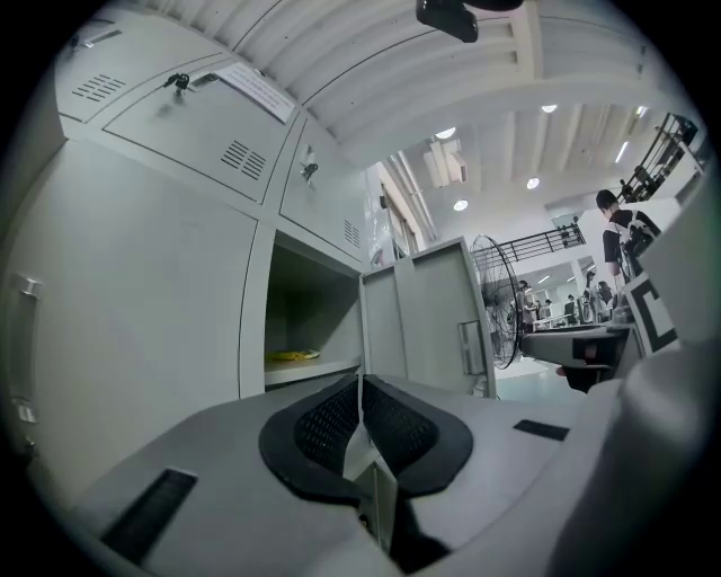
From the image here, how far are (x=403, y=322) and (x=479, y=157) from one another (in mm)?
5599

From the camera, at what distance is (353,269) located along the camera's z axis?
16.12 inches

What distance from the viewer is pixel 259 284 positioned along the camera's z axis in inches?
7.80

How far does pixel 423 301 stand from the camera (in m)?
0.318

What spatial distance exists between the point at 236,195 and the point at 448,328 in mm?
395

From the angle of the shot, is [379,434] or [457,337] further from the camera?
[457,337]

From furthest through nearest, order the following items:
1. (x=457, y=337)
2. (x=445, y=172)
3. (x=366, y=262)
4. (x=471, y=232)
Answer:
(x=471, y=232), (x=445, y=172), (x=366, y=262), (x=457, y=337)

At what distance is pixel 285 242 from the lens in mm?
268

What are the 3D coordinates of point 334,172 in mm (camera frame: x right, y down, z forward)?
(-77, -331, 426)

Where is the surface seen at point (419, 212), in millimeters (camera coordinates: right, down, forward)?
(1862, -2438, 4972)

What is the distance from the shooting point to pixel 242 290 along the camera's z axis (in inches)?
7.00

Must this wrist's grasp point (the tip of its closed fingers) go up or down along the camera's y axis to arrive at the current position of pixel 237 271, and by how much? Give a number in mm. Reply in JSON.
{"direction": "up", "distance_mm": 75}

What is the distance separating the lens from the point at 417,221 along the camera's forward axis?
208.79 inches

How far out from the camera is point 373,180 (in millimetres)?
2276

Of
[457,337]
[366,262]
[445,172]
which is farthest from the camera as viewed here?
[445,172]

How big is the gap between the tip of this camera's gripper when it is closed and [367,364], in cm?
27.7

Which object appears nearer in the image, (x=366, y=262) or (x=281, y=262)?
(x=281, y=262)

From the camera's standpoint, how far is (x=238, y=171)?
189 millimetres

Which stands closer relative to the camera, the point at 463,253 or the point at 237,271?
the point at 237,271

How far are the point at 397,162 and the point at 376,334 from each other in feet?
14.364

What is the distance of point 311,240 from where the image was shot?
30.0 centimetres

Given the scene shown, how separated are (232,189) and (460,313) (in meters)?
0.404

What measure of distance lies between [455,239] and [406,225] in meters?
5.364

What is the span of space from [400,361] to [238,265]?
12.72 inches

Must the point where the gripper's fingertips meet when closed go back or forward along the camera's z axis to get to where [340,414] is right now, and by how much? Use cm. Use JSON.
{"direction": "back", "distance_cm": 2.8}

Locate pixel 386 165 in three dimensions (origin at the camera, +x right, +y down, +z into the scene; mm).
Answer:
(594, -2836, 3357)

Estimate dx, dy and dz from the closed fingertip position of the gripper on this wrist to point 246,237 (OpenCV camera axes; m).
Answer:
(-0.158, -0.121, 0.083)
